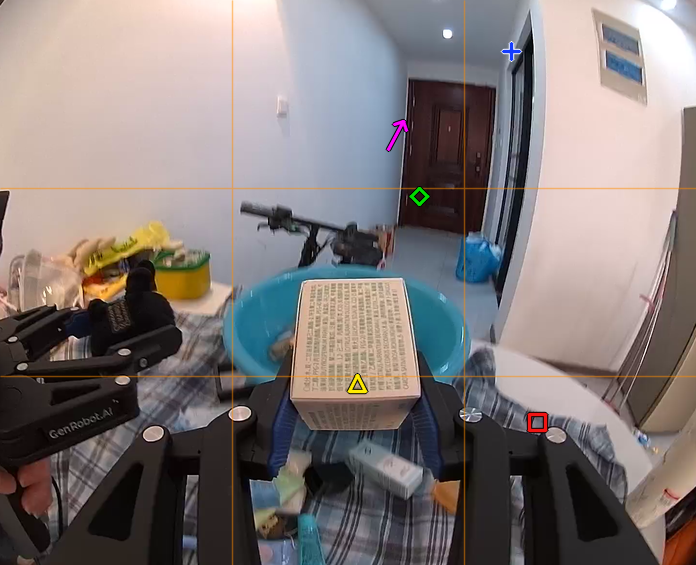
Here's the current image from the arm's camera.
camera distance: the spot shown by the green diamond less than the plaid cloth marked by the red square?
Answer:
Nope
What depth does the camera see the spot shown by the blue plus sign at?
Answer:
Around 6.1 feet
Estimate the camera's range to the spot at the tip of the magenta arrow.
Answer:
Around 11.3 feet
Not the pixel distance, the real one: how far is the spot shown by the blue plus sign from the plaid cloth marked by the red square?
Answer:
Around 10.2 feet
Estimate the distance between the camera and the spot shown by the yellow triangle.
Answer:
Around 0.3 feet
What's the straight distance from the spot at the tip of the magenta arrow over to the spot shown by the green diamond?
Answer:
Around 3.5 feet
